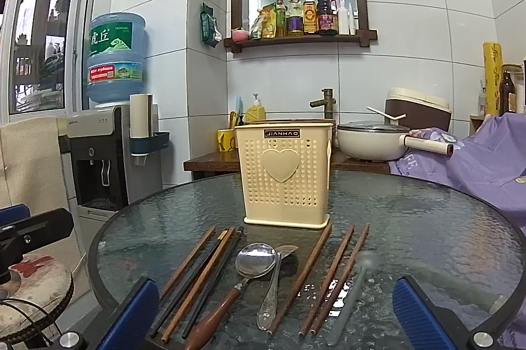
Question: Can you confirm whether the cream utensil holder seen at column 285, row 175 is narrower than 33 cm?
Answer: Yes

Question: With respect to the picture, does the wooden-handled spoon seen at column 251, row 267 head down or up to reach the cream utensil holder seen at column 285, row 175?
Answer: up

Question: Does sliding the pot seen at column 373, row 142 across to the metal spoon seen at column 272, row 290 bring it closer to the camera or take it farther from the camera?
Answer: closer

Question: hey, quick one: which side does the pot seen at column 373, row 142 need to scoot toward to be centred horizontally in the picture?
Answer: left

